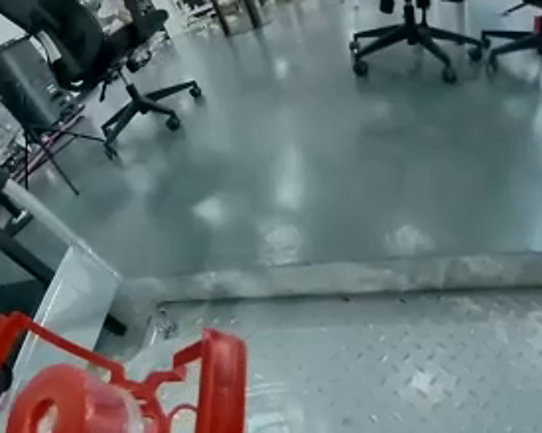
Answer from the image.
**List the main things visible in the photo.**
Office chairs on wheels, a shiny grey floor, a textured metal-like surface, a pale ledge and a red gripper part are in view.

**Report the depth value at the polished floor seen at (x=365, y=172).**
85.7 cm.

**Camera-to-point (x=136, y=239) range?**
87.7 cm.

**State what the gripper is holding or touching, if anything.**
The red gripper at the lower left does not appear to be holding anything.

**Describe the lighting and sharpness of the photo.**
The photo is somewhat blurry, with bright light reflections on the floor and a cool tint.

